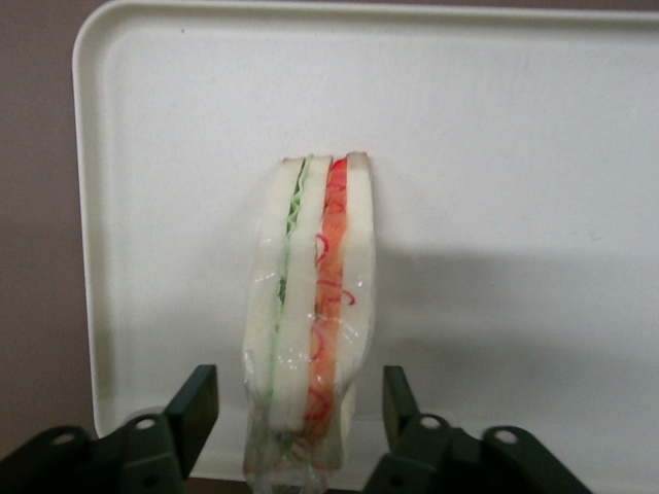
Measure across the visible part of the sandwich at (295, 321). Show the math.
Actual size ≈ 5.0 cm
Opposite edges: (246, 315), (372, 331)
Size in the image = √((372 − 246)² + (331 − 315)²) = 127 px
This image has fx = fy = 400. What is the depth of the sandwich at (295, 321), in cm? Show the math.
Distance from the camera = focal length × actual size ÷ size in the image = 400 × 5.0 ÷ 127 = 15.7 cm
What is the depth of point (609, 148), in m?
0.21
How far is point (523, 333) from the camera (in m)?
0.23
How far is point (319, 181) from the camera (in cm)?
19.6
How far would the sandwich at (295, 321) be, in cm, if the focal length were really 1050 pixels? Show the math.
Distance from the camera = focal length × actual size ÷ size in the image = 1050 × 5.0 ÷ 127 = 41.3 cm
